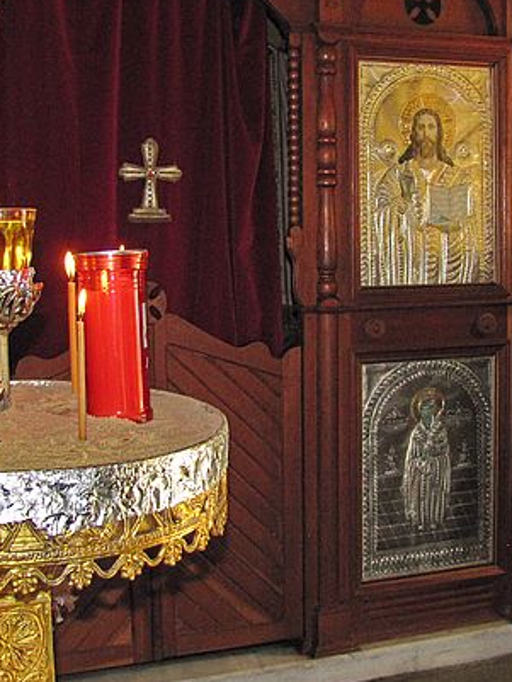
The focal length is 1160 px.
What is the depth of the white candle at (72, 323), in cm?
227.1
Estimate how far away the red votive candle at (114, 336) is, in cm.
228.1
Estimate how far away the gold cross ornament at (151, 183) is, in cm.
427.0
